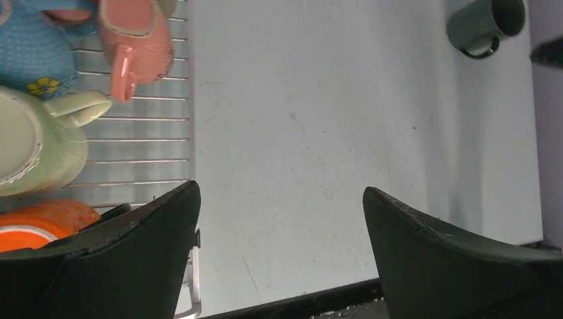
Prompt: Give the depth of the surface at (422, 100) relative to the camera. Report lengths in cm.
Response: 52.3 cm

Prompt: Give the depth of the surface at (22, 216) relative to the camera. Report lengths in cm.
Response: 20.9 cm

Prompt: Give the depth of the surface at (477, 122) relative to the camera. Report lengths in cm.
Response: 57.4 cm

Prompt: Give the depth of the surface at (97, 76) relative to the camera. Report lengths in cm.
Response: 33.6 cm

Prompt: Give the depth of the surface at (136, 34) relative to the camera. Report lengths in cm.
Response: 23.6 cm

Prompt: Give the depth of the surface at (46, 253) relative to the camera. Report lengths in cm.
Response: 6.5 cm

